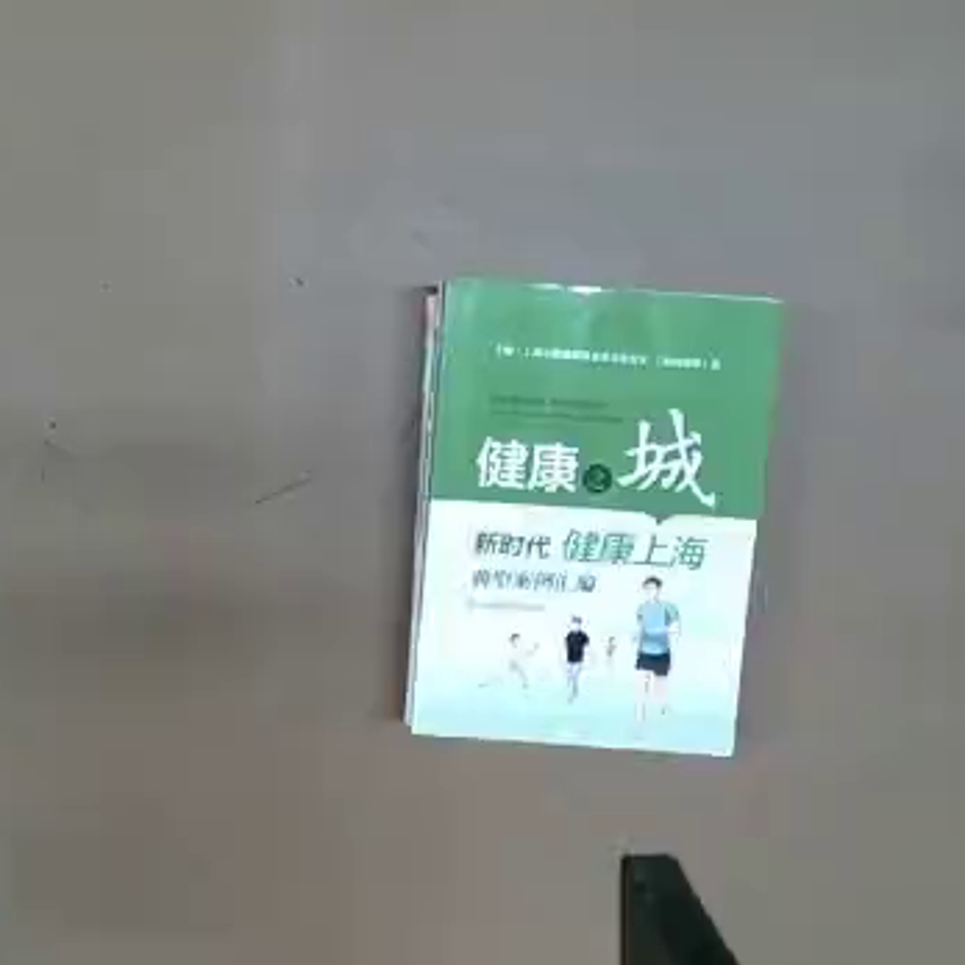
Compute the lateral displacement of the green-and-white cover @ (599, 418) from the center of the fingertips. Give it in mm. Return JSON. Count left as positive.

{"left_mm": -124}

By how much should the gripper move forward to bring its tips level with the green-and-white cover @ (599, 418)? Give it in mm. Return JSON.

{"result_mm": 403}

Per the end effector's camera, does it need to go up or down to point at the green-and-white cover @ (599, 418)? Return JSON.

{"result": "up"}

